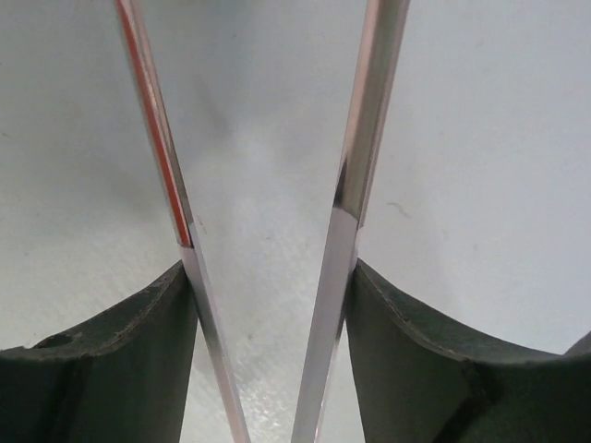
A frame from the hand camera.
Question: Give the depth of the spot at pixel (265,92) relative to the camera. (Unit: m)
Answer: Roughly 0.161 meters

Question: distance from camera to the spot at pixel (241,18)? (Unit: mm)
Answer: Roughly 148 millimeters

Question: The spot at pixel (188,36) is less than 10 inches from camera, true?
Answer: Yes

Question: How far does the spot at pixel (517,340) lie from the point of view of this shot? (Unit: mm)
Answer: Roughly 313 millimeters

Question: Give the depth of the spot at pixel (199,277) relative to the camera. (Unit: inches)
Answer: Roughly 5.4 inches

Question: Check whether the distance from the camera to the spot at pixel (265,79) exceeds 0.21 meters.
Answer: No

